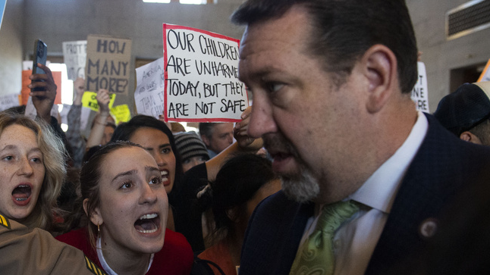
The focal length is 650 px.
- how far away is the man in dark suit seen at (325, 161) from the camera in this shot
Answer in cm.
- 65.6 cm
